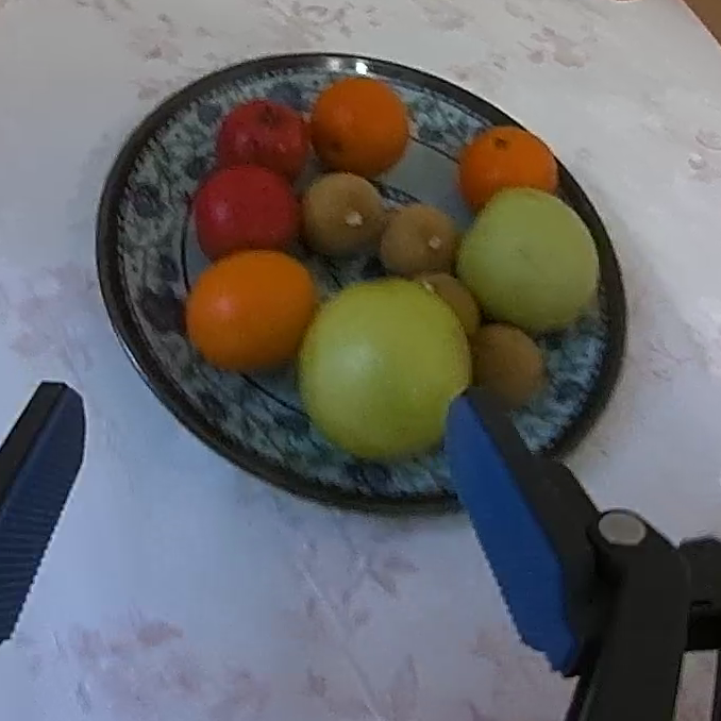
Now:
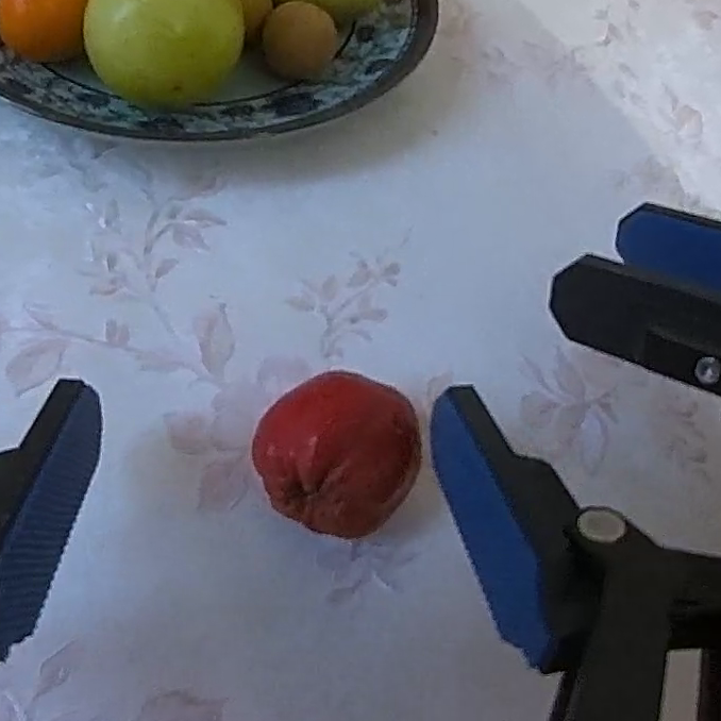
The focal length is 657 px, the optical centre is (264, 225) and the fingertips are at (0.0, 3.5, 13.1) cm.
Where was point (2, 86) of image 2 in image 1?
[195, 407]
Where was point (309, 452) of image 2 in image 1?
out of view
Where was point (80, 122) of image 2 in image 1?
[285, 476]
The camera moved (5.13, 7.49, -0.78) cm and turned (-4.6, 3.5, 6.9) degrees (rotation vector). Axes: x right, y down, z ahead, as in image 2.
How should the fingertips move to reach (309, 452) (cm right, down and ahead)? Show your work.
In image 1: out of view, so can't triangulate
Depth by eye ≈ 11.2 cm
Right of the camera = (x - centre x) · depth / focal length = (309 - 264) · 11.2 / 657 = 0.8 cm
Down from the camera = (y - centre y) · depth / focal length = (452 - 225) · 11.2 / 657 = 3.9 cm
Offset = (right, down, depth) - fingertips = (0.8, 3.9, 11.2) - (0.0, 3.5, 13.1) = (0.8, 0.4, -1.9) cm
Between the fingers? yes
